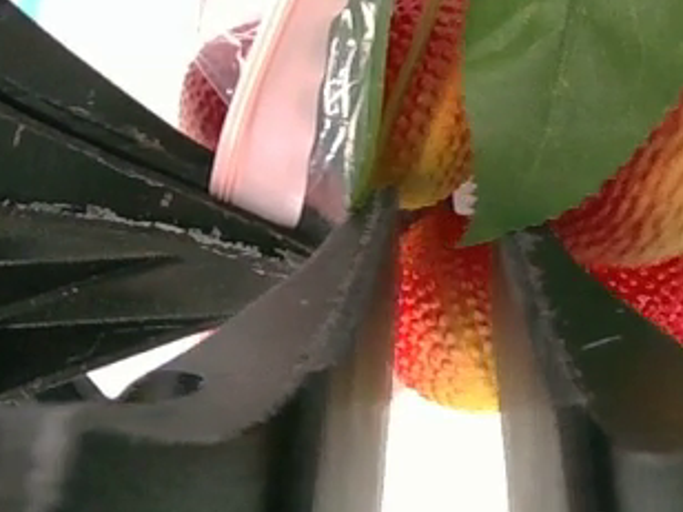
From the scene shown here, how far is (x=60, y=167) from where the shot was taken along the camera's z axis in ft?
0.435

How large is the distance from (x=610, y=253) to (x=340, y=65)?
5.7cm

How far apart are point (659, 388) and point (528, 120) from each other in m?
0.067

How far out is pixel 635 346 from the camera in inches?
3.03

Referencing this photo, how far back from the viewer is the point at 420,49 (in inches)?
6.01

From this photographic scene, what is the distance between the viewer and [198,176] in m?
0.148

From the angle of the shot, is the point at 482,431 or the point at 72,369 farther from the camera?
the point at 482,431

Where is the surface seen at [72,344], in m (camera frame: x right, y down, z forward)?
(-0.046, 0.015, 0.158)

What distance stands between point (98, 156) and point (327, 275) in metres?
0.050

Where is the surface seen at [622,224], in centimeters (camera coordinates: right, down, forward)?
(4.9, -0.6, 14.4)

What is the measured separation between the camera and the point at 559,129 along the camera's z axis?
0.126 metres

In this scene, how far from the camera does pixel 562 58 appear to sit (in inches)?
4.88

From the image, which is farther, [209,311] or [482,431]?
[482,431]

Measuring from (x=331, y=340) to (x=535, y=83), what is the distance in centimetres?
6.1

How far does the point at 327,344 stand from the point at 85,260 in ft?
0.220

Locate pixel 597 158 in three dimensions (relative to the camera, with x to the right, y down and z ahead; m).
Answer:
(0.039, -0.015, 0.126)

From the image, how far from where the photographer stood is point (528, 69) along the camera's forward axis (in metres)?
0.125

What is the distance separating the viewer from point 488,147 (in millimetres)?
128

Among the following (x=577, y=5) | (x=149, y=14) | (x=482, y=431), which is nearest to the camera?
(x=577, y=5)

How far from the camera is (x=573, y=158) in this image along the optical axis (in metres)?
0.126

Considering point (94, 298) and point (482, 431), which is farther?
point (482, 431)

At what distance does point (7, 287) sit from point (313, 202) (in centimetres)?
5.0

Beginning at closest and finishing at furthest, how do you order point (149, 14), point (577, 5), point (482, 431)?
point (577, 5), point (482, 431), point (149, 14)
